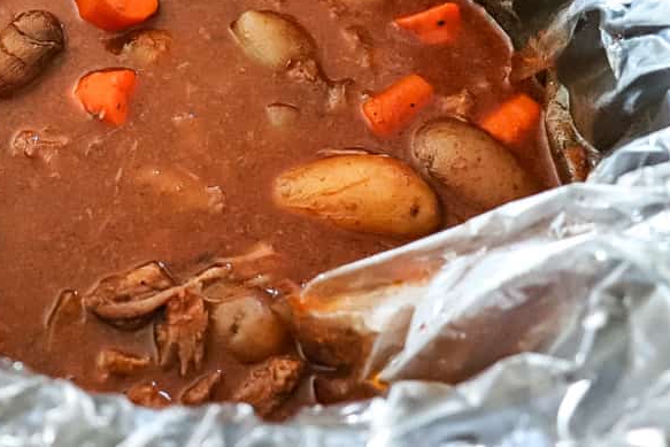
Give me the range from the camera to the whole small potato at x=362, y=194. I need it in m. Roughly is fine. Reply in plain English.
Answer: The whole small potato at x=362, y=194 is at a depth of 0.56 m.
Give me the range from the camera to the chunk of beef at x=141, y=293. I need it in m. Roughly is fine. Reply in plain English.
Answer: The chunk of beef at x=141, y=293 is at a depth of 0.54 m.
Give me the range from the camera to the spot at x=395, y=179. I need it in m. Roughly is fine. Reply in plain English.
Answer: The spot at x=395, y=179 is at a depth of 0.56 m.
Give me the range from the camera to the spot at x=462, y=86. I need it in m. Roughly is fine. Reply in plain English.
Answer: The spot at x=462, y=86 is at a depth of 0.62 m.
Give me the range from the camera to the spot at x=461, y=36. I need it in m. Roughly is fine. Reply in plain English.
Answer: The spot at x=461, y=36 is at a depth of 0.63 m.
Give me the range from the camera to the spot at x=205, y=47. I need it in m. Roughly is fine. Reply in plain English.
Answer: The spot at x=205, y=47 is at a depth of 0.61 m.
